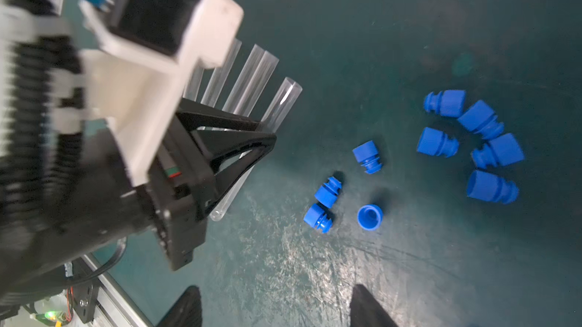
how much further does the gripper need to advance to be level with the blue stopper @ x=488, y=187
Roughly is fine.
6 cm

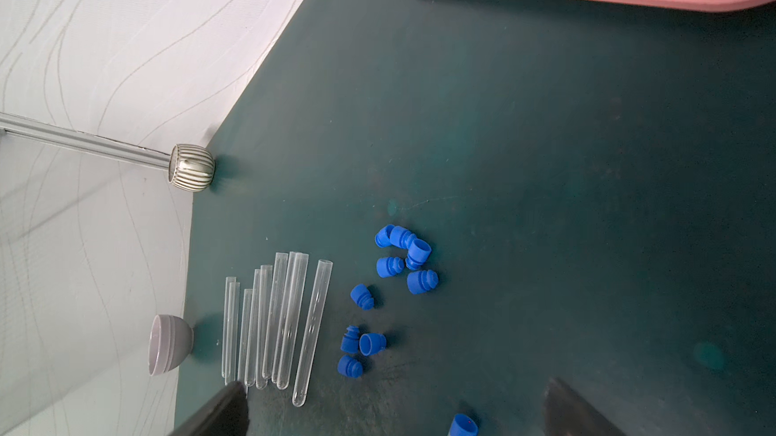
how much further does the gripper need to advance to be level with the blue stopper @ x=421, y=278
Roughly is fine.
12 cm

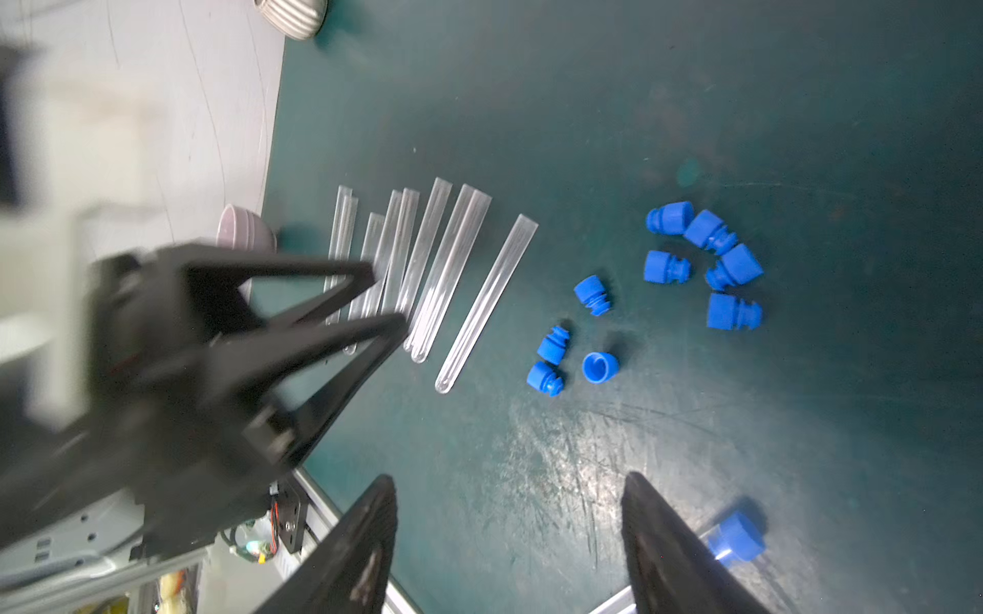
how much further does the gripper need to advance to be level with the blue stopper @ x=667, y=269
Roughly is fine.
11 cm

